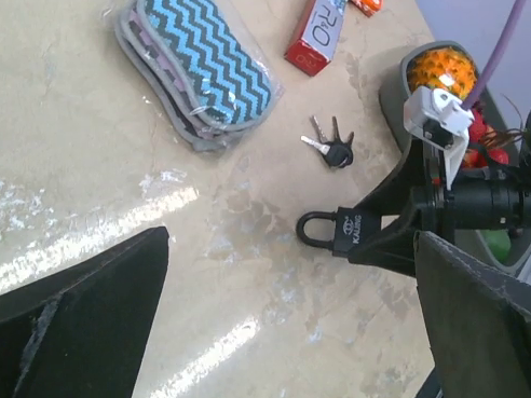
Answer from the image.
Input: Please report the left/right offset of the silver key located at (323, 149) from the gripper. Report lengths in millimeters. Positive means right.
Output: +23
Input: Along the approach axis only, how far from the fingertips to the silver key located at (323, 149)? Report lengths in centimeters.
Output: 27.4
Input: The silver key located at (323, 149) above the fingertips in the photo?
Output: yes
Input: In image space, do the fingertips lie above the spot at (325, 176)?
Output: no
